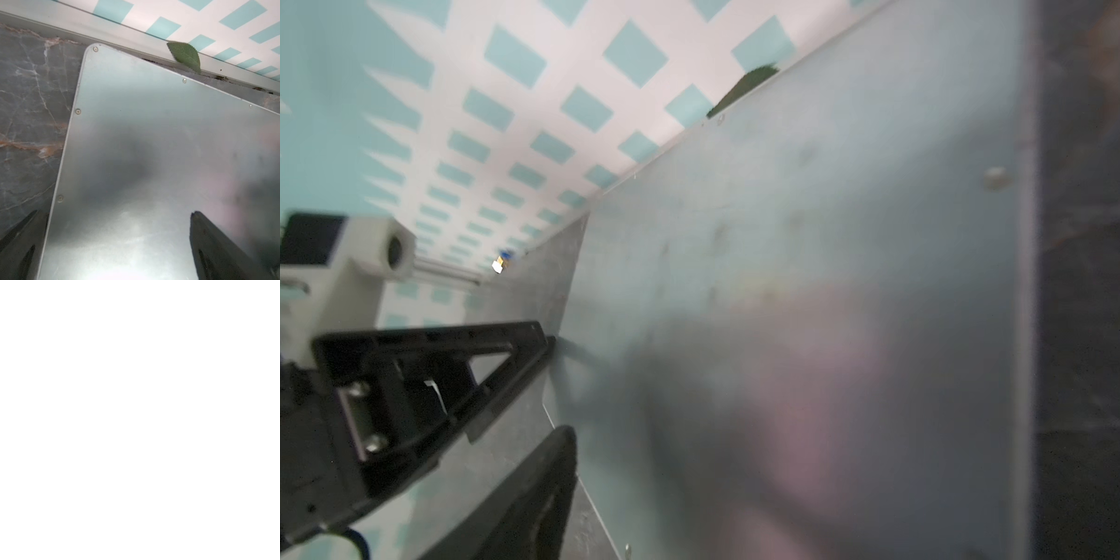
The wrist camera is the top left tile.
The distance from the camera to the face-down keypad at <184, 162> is 0.154 m.
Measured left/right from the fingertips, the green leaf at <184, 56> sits 0.084 m right.
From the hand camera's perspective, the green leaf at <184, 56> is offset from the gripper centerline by 0.069 m up.
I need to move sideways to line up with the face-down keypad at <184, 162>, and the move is 0.064 m right.
